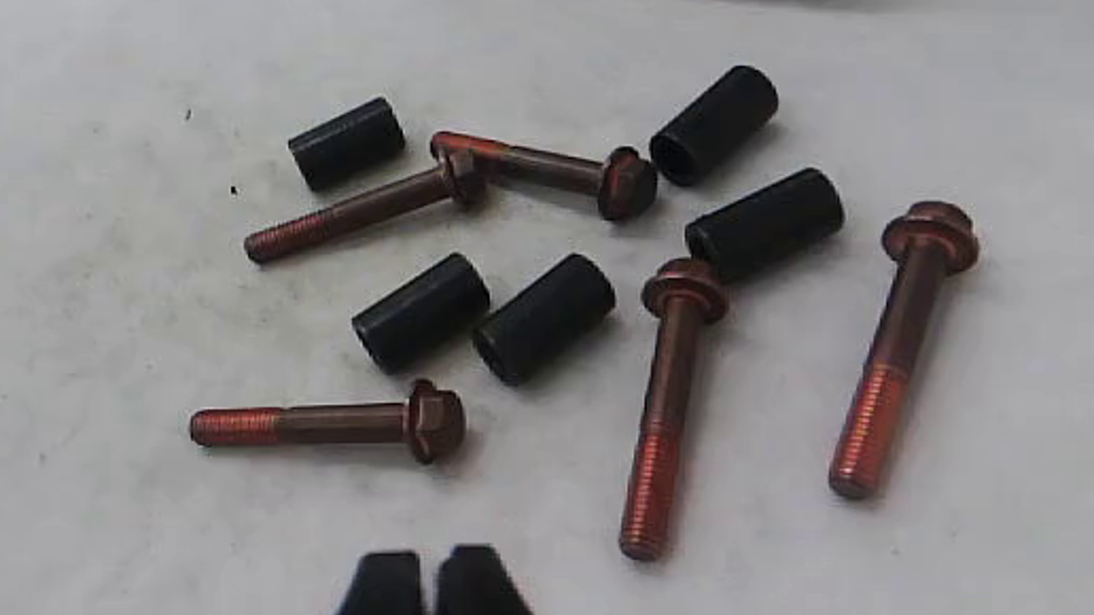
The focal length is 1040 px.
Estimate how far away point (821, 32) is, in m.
0.297
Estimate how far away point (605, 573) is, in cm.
21.5
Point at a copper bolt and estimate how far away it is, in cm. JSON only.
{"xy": [620, 183], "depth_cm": 27.7}
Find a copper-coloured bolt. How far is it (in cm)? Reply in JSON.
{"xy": [427, 420], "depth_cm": 24.1}
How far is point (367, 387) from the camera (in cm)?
26.5
